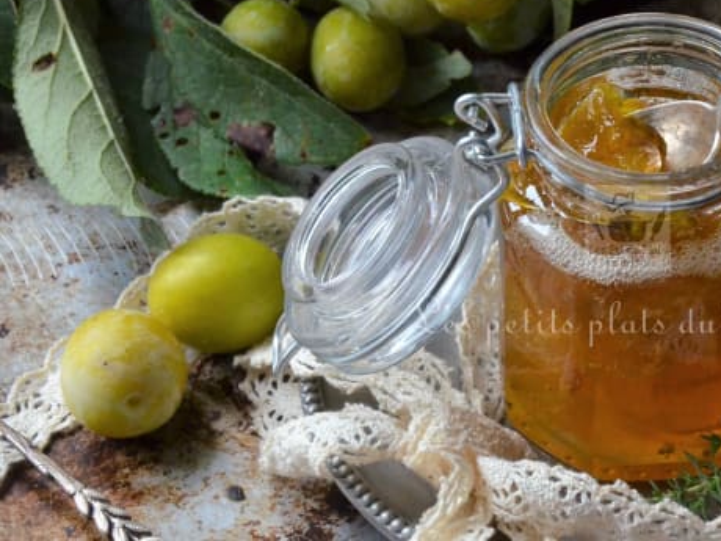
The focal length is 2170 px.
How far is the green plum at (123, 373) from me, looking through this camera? ~0.521m
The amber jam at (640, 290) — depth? ~0.470m
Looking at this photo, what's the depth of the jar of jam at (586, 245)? ~0.472m
